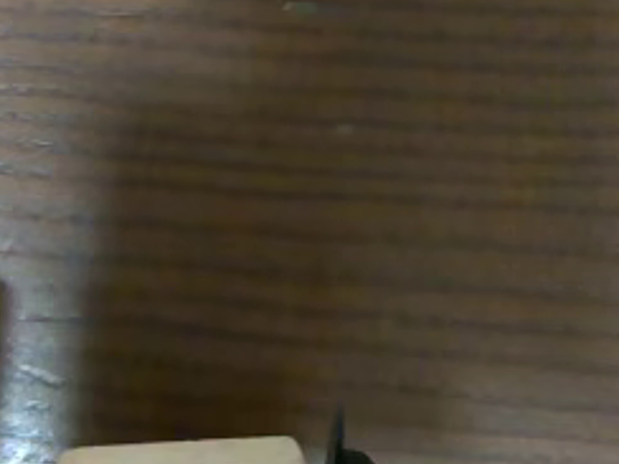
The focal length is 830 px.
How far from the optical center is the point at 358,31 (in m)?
0.112

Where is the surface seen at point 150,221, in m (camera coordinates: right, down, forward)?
(-0.022, -0.001, 0.111)

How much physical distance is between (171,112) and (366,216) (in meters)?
0.030

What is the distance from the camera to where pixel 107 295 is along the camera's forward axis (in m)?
0.111

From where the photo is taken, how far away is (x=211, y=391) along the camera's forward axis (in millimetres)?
114

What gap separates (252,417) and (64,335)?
0.093ft

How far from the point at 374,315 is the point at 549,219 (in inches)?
1.04

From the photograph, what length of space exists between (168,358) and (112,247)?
0.017m

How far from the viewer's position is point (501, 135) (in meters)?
0.115

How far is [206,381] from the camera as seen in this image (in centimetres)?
11.3

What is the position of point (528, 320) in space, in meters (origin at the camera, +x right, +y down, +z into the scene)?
(0.029, 0.012, 0.117)

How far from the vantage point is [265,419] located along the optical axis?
0.115 meters

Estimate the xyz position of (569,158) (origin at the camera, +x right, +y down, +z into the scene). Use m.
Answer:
(0.034, -0.010, 0.116)

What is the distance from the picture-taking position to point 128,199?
11.1 centimetres

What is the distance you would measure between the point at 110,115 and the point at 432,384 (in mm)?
57

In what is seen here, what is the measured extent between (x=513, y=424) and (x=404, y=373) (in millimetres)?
16

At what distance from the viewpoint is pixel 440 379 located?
0.383 ft

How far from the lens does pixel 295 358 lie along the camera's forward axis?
11.4 centimetres
